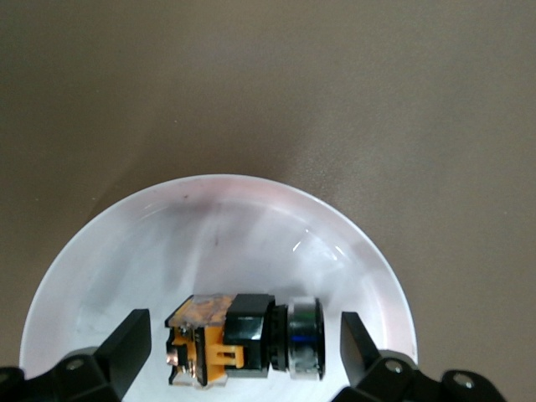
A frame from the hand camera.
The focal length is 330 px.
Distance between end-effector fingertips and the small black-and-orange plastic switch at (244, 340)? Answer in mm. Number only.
34
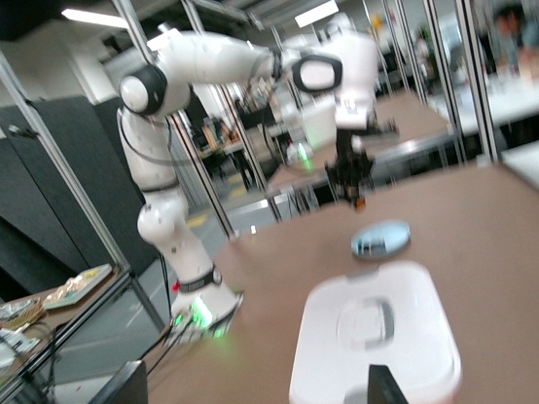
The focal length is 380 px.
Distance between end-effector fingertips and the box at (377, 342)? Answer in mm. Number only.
431
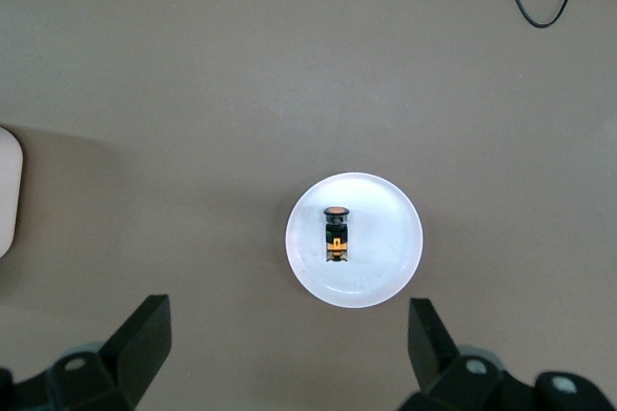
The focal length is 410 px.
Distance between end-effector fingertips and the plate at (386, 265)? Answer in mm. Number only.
422
